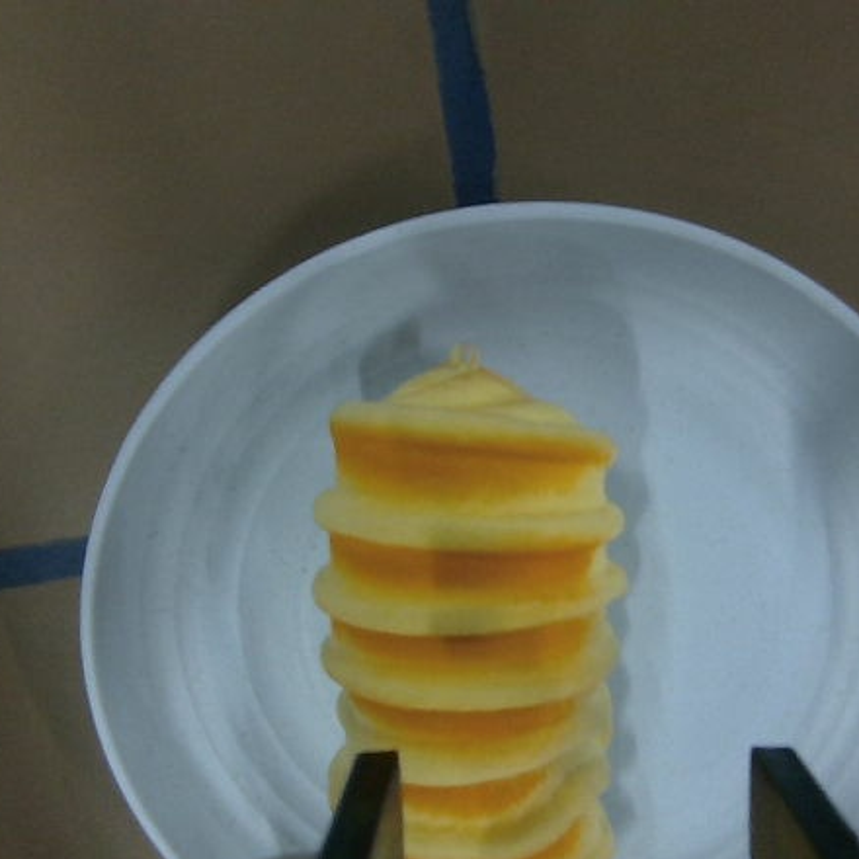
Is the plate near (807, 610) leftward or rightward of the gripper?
right
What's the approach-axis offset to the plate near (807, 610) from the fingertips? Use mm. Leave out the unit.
65
